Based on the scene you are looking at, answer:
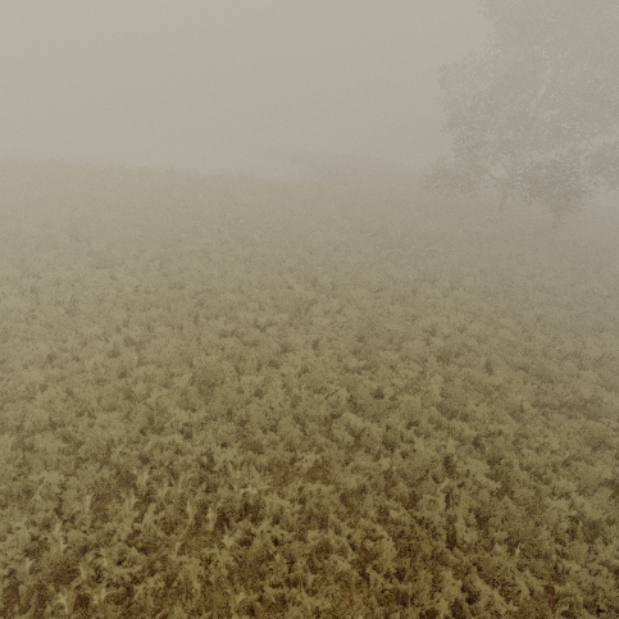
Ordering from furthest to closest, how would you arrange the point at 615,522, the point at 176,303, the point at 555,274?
the point at 555,274, the point at 176,303, the point at 615,522

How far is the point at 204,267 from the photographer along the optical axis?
52.0 ft

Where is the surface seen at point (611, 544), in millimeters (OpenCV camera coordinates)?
(6029, 4671, 8438)

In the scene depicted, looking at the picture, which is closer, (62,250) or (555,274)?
(62,250)

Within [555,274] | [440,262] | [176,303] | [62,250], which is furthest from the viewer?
[555,274]

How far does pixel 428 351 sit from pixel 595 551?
643 centimetres

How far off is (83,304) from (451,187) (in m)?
25.3

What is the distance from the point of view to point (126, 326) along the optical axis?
41.4 ft

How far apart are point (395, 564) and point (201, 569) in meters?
3.28

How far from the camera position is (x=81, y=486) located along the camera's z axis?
7.20 meters

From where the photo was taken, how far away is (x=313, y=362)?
11.9 m

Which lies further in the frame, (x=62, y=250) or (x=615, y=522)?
(x=62, y=250)

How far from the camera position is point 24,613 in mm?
6017

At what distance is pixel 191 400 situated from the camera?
32.6ft

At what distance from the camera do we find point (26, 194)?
20990 millimetres

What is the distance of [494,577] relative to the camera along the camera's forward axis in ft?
24.7

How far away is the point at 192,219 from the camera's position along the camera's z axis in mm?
20072

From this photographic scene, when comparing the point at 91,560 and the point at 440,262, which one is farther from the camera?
the point at 440,262

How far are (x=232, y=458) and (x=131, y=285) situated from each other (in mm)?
9138

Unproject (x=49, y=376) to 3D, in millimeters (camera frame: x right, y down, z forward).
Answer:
(-6286, 1599, 9785)

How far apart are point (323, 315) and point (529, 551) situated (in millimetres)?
8774
